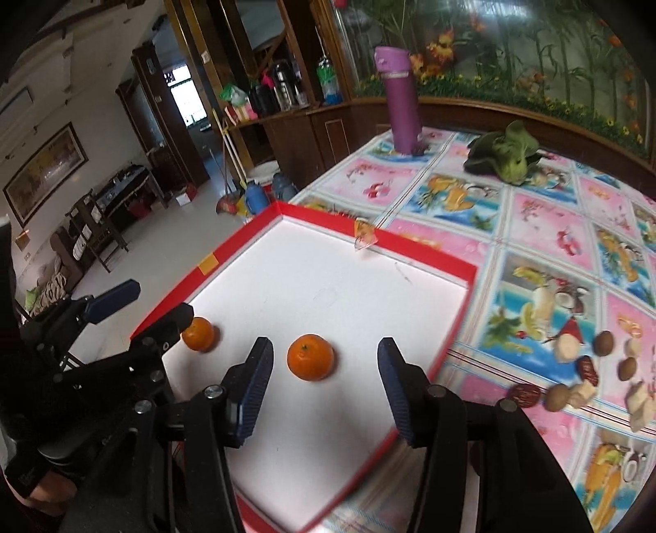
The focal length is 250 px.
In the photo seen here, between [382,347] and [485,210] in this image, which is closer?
[382,347]

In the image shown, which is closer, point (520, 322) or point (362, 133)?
point (520, 322)

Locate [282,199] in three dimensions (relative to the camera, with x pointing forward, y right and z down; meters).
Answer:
(1.559, -0.273, -0.503)

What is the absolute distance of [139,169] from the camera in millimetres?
2563

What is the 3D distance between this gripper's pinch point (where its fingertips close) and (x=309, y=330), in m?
0.080

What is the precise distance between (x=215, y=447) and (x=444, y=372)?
163 millimetres

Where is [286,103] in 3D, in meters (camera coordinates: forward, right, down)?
(1.384, -0.258, -1.155)

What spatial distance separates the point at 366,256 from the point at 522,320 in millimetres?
165

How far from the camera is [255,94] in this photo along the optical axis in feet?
4.024

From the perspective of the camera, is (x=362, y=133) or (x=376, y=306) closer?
(x=376, y=306)

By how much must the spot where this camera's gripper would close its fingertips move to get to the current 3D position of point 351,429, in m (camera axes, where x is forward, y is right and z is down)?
(0.018, 0.016, 0.066)

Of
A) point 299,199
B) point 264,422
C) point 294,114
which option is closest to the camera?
point 264,422

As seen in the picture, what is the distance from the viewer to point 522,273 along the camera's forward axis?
0.635ft

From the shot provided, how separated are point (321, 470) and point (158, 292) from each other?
6.283ft

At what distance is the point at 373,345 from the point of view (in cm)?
18.8

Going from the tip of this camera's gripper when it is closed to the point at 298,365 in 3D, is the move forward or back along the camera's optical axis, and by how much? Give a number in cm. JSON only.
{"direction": "forward", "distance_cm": 3.2}

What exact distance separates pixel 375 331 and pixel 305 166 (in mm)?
1500

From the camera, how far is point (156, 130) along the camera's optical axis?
2869mm

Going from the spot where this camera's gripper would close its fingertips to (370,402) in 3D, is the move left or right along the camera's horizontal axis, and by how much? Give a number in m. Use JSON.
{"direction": "right", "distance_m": 0.031}

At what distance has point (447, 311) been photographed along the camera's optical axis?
0.192m

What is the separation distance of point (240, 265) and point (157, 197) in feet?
12.919

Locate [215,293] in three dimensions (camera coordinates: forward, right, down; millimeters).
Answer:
(264, -123, 18)

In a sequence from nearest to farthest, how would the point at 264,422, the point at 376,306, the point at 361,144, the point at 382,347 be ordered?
the point at 382,347 → the point at 264,422 → the point at 376,306 → the point at 361,144

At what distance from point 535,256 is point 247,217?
6.545 ft

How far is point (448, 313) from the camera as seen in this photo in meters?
0.190

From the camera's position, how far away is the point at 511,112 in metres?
0.676

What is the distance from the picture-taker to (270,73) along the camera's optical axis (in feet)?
4.249
